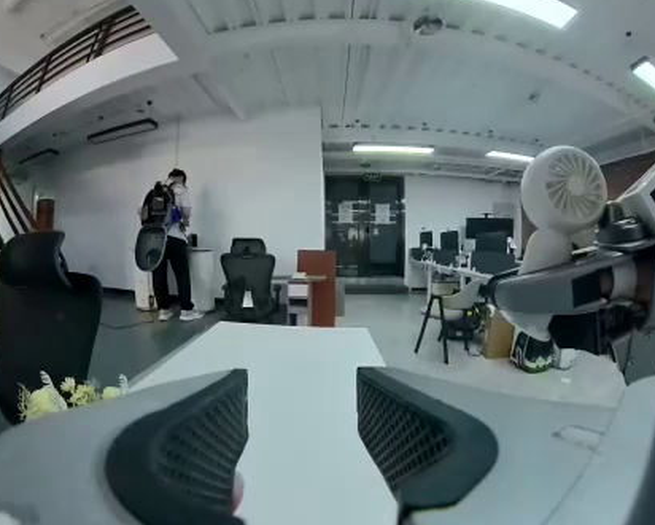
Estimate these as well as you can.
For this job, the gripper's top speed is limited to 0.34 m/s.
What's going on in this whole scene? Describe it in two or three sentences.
The view looks out between two gripper fingers across a white table into a bright office with white walls and a white ceiling. A person wearing a dark backpack stands by the wall on the left, near black office chairs. On the right are a white fan, part of a robot arm, and desks with monitors farther back.
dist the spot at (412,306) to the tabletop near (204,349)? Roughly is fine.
The distance from the spot at (412,306) to the tabletop near (204,349) is 3.9 meters.
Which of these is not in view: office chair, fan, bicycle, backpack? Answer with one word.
Bicycle
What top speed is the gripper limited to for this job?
0.34 m/s
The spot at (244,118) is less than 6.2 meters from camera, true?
Yep
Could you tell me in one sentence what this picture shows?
A robot gripper's two dark, textured fingers reach over a white table in an open office, with a person standing near the far wall.
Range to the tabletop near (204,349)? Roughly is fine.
The distance from the camera to the tabletop near (204,349) is 0.7 meters.
